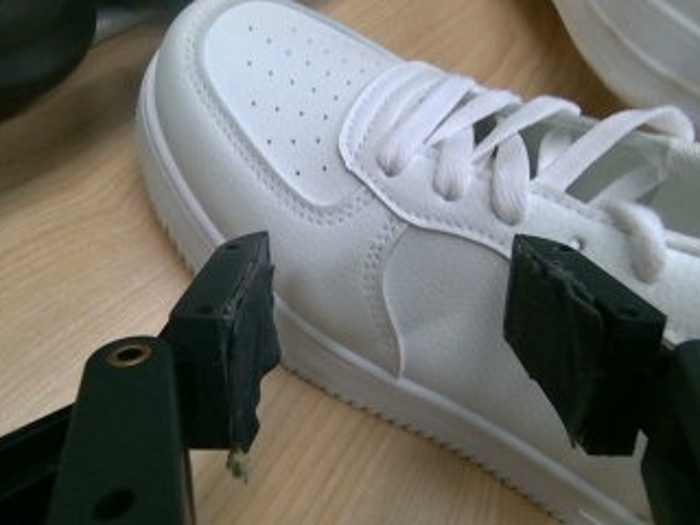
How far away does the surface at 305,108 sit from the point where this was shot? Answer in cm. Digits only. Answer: 13.6
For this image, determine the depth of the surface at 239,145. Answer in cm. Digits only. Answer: 13.3
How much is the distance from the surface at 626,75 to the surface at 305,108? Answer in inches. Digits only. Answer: 7.3
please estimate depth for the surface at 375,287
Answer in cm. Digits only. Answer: 12.8
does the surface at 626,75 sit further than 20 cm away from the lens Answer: Yes
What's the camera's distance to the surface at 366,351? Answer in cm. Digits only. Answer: 13.7
